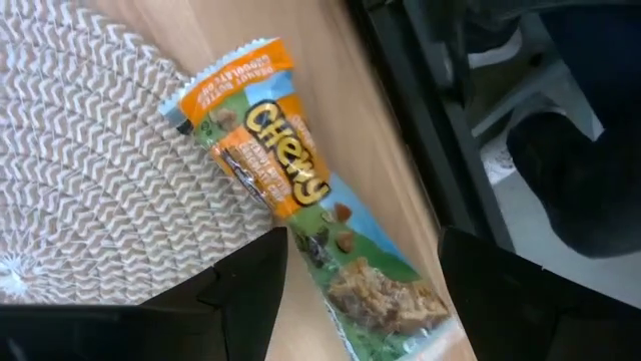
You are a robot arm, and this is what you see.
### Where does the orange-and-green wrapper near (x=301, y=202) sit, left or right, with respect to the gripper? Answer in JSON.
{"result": "left"}

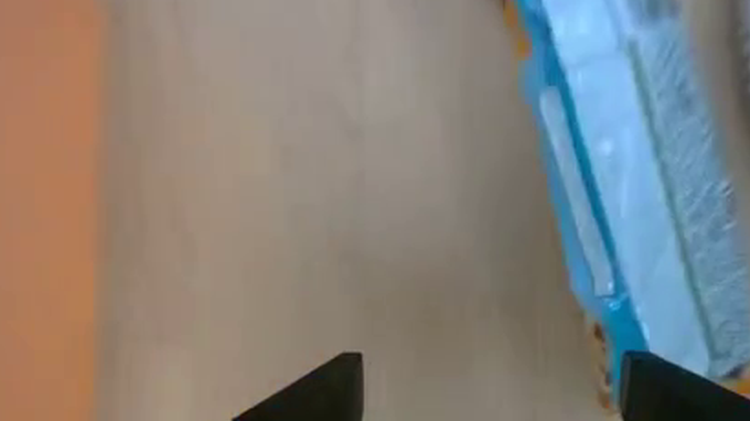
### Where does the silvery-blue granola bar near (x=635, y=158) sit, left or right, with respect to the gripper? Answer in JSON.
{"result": "right"}

